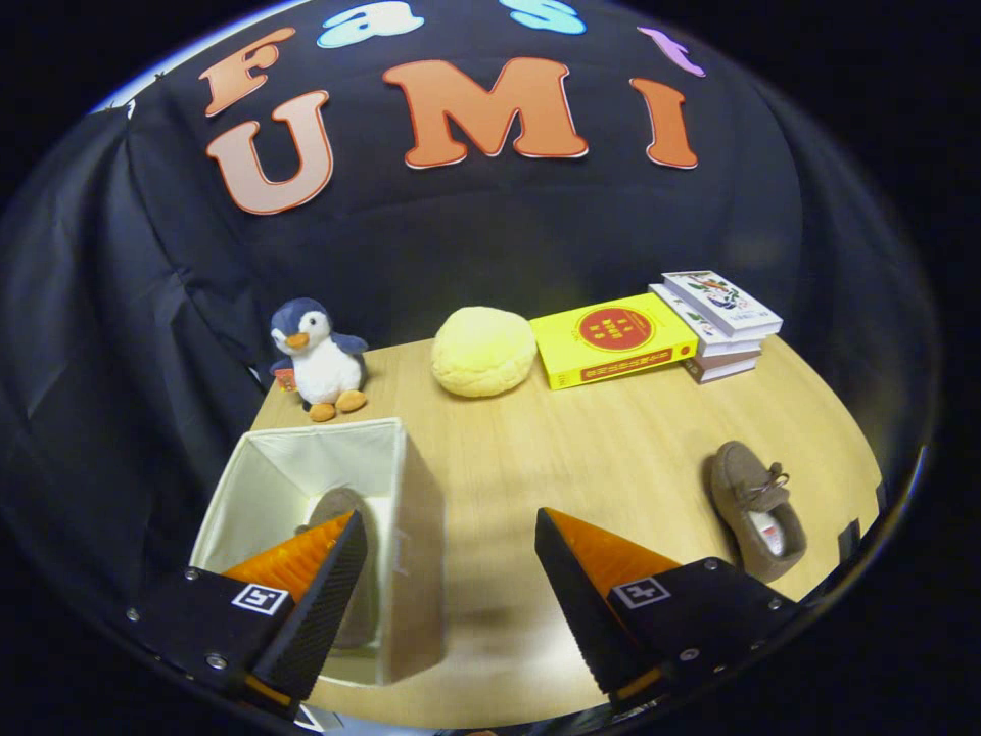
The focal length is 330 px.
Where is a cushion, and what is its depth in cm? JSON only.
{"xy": [482, 350], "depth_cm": 47.8}
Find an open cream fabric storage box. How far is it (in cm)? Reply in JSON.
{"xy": [409, 512], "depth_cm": 25.7}
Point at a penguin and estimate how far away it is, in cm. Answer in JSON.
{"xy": [317, 359], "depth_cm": 52.8}
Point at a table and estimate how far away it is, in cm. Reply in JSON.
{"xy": [563, 450], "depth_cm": 42.9}
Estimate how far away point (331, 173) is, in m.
0.52
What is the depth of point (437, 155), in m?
0.49
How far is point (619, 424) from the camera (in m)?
0.44
